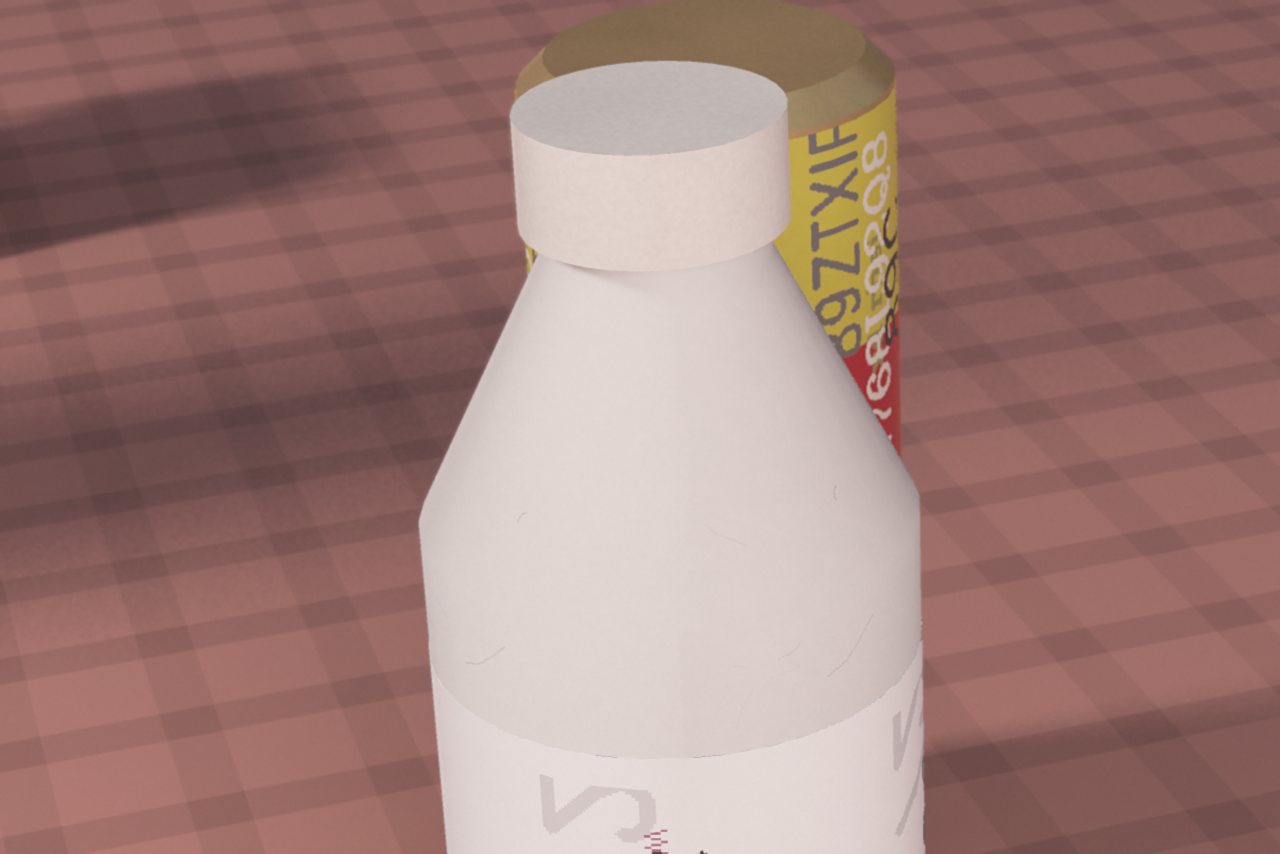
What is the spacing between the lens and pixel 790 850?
351 mm

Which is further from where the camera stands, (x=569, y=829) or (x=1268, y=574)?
(x=1268, y=574)

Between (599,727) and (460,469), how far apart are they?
33mm

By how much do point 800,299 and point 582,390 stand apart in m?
0.03

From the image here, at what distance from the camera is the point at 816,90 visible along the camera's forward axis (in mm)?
423

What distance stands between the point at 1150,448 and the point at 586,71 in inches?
11.51

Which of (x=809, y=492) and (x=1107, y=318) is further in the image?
(x=1107, y=318)

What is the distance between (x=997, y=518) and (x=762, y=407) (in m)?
0.27

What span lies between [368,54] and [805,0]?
0.409ft

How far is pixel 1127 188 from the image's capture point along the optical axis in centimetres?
74.7

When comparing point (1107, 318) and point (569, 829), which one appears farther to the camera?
point (1107, 318)

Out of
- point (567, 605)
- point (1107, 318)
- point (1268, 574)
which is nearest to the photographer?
point (567, 605)

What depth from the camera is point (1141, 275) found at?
699 mm

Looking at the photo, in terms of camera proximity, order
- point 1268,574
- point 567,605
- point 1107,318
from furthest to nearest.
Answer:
point 1107,318, point 1268,574, point 567,605

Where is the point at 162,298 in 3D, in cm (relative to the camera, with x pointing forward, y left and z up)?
(71.5, 10.8, 2.9)

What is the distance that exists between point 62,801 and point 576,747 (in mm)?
200

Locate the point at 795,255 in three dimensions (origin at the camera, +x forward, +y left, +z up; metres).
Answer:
(0.426, -0.021, 0.023)

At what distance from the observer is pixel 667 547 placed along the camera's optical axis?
1.103ft

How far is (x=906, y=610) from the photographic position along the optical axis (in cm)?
35.5

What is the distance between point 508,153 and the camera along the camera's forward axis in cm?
78.9

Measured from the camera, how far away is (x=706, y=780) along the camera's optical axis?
0.34m

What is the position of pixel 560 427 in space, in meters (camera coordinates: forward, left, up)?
(0.340, 0.009, 0.000)

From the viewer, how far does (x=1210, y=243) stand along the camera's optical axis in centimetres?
71.4
